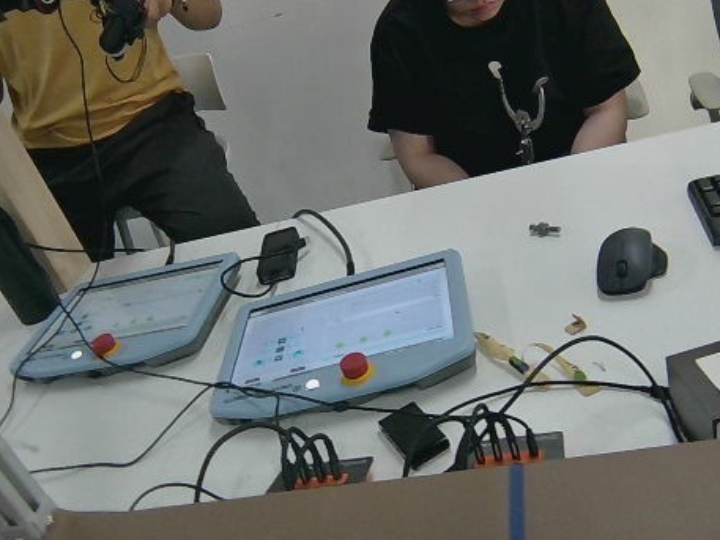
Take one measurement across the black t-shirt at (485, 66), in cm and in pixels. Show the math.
True size ≈ 50.0 cm
Edges: (372, 100), (617, 28)
Size in pixels = sqrt((617 - 372)^2 + (100 - 28)^2) = 255 px
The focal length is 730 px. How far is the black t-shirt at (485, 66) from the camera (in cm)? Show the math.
Depth = focal length * true size / size in pixels = 730 * 50.0 / 255 = 143.1 cm
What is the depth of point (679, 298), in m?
0.760
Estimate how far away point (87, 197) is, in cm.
157.0
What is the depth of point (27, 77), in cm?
151.0
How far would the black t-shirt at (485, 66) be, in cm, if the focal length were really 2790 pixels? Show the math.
Depth = focal length * true size / size in pixels = 2790 * 50.0 / 255 = 547.1 cm
